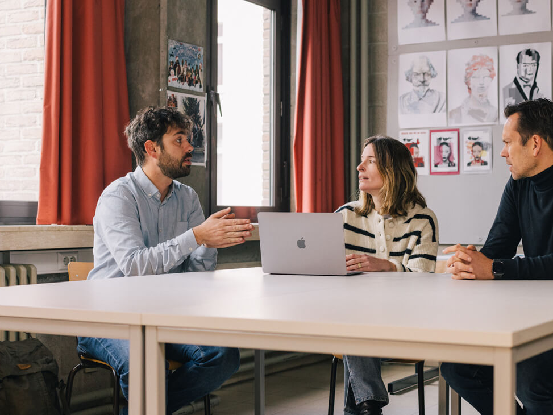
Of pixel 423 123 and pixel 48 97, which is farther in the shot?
pixel 423 123

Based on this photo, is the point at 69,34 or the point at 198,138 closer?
the point at 69,34

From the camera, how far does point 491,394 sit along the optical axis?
202 cm

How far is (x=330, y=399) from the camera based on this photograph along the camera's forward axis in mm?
2524

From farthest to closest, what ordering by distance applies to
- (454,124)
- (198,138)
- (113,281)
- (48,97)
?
(454,124), (198,138), (48,97), (113,281)

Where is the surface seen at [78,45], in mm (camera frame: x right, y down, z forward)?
(-826, -673, 3097)

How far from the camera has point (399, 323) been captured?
48.4 inches

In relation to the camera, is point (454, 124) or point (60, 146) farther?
point (454, 124)

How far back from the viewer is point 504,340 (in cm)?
113

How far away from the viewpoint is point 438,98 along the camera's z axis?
14.8 feet

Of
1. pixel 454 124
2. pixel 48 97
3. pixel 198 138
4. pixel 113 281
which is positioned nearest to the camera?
pixel 113 281

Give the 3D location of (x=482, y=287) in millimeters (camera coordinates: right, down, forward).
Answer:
(517, 202, 1856)

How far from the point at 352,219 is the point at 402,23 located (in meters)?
2.15

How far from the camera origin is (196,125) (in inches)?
148

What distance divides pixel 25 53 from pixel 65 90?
0.31 m

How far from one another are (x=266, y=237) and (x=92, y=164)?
1.09 m

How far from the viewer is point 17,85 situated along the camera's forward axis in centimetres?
310

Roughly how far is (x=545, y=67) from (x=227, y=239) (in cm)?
267

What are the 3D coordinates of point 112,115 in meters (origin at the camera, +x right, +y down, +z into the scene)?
(-0.70, -0.39, 3.17)

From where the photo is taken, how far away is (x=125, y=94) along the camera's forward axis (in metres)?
3.27

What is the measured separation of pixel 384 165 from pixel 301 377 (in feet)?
5.53

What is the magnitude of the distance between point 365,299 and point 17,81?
6.87 feet

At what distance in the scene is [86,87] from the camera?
3.07m
